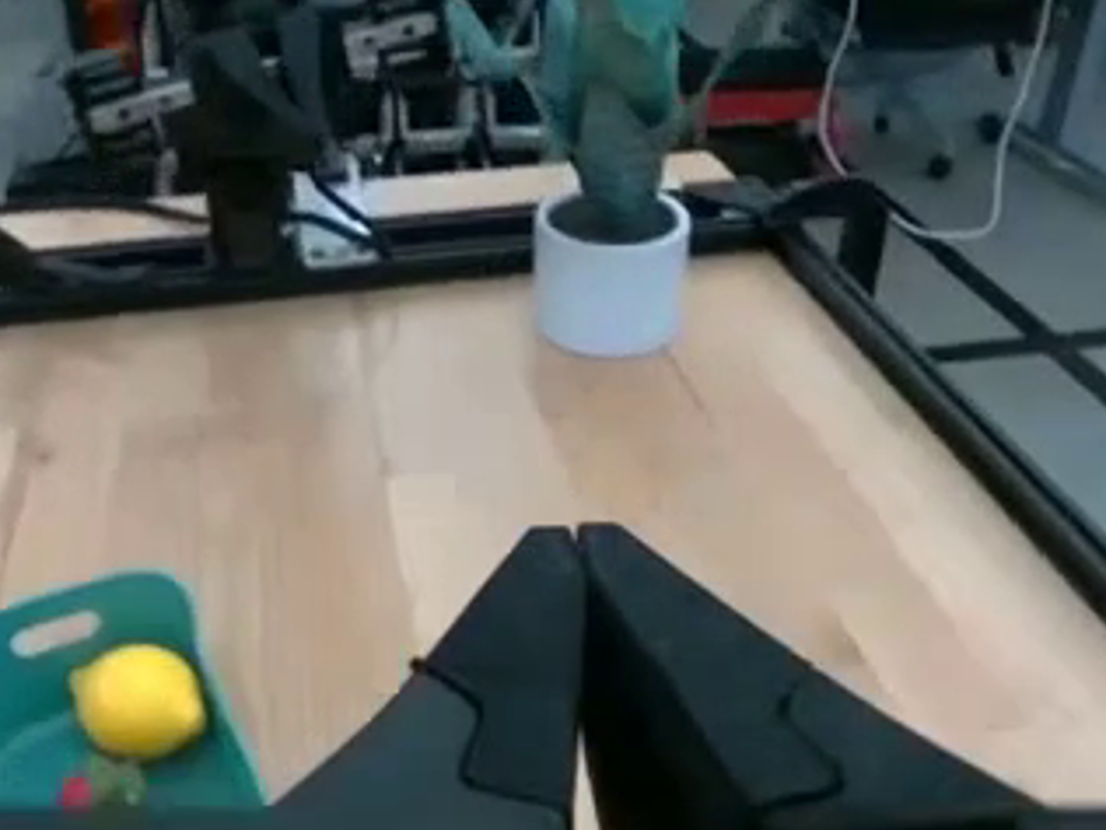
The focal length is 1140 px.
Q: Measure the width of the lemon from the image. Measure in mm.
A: 44 millimetres
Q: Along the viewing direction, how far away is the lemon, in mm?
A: 425 millimetres
